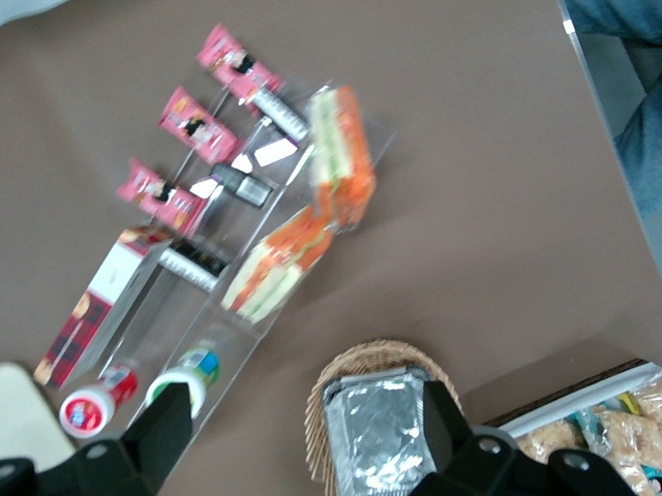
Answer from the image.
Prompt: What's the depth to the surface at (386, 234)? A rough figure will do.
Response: 61 centimetres

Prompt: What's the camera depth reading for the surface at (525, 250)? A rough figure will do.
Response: 61 centimetres

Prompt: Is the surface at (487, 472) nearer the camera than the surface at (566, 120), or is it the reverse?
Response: The surface at (487, 472)

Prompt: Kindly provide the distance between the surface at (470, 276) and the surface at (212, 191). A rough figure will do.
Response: 41 centimetres

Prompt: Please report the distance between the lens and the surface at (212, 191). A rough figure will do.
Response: 60 centimetres

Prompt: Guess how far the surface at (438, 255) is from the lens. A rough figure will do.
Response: 61 centimetres

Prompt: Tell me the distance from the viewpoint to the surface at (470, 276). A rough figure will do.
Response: 62 centimetres

